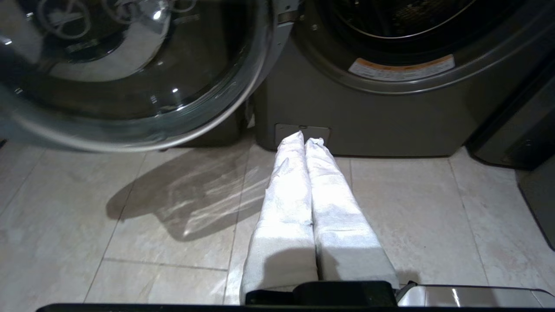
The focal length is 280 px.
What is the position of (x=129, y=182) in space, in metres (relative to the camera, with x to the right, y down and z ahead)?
(-0.462, 0.073, 0.894)

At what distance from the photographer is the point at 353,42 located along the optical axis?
659 mm

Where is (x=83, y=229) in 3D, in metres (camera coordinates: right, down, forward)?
(-0.549, 0.201, 0.804)

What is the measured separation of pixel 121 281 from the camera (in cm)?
72.8

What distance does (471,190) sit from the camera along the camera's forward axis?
88.8 centimetres

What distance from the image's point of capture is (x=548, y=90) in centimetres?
69.4

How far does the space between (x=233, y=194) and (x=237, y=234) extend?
12.8 centimetres

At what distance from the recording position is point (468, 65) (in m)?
0.666

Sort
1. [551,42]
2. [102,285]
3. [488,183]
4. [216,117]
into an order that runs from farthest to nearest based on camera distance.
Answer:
[488,183]
[102,285]
[551,42]
[216,117]

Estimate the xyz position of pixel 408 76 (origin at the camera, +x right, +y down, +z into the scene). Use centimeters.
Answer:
(33.0, -20.5, 69.8)

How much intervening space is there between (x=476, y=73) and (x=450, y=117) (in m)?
0.147

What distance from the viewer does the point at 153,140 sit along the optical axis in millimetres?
432

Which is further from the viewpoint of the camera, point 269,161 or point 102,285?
point 269,161

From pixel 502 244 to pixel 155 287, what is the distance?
0.956 meters

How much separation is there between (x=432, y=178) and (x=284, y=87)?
22.82 inches

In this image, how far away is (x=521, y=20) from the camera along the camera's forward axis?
23.16 inches

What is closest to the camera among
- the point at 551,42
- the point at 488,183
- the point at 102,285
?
the point at 551,42

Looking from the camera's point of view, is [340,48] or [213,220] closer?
[340,48]

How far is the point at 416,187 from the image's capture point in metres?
0.893

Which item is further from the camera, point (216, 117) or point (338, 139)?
point (338, 139)

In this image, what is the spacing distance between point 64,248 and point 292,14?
837mm

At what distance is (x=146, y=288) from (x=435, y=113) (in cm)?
89.5

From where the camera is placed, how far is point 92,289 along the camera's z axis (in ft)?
2.351
